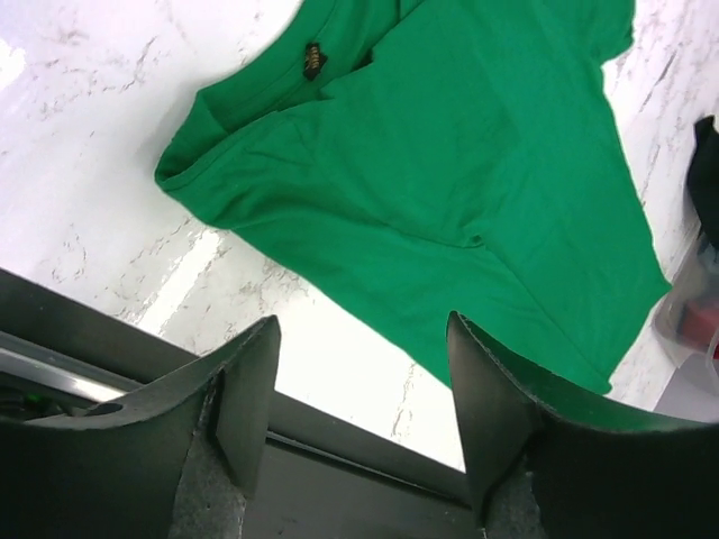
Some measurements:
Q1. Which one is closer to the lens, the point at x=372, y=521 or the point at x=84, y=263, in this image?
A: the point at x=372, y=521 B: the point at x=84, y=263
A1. B: the point at x=84, y=263

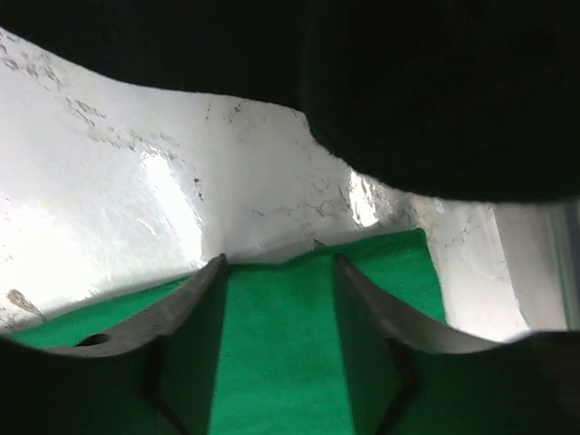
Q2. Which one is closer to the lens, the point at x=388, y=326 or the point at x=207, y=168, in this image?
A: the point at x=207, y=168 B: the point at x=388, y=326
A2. B: the point at x=388, y=326

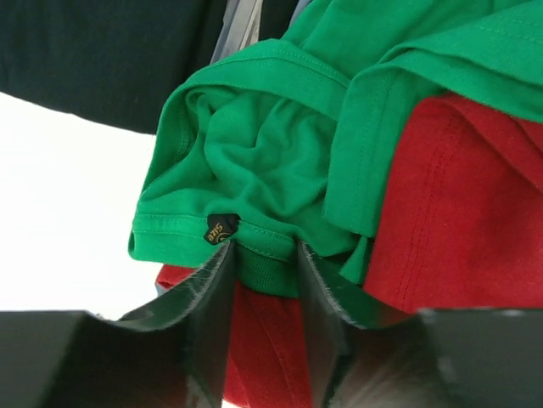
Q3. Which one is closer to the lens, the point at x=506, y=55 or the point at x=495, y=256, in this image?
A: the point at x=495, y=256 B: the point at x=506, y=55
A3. B: the point at x=506, y=55

